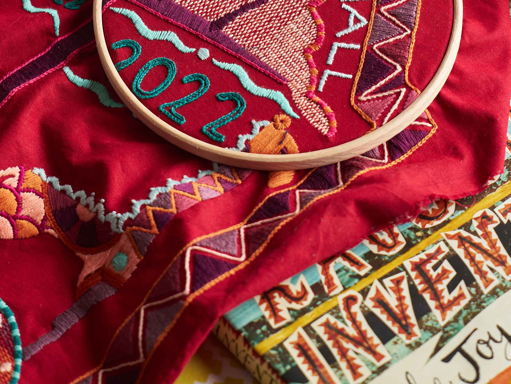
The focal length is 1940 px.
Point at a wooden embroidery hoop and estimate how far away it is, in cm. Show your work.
Pixel: (299, 156)
Opposite edges: (101, 61), (462, 6)
Apparent span = sqrt((462 - 101)^2 + (61 - 6)^2) = 365 px
Real span ≈ 19.8 cm
Depth = focal length * real span / apparent span = 1940 * 19.8 / 365 = 105.2 cm
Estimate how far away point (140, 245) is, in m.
1.039
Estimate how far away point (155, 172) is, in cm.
105.8
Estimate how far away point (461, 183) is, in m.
1.068
